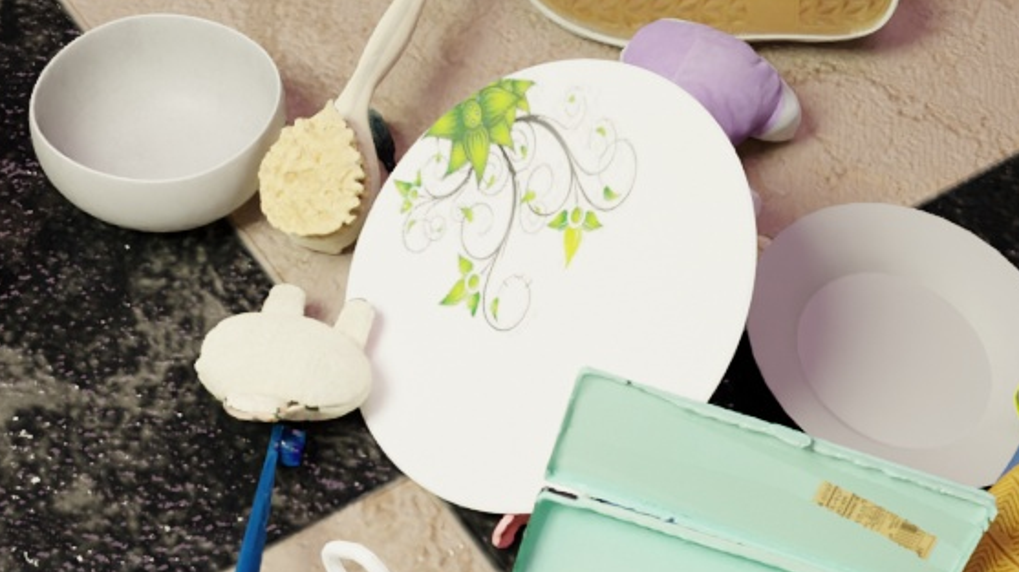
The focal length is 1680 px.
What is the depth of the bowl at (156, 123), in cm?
91.5
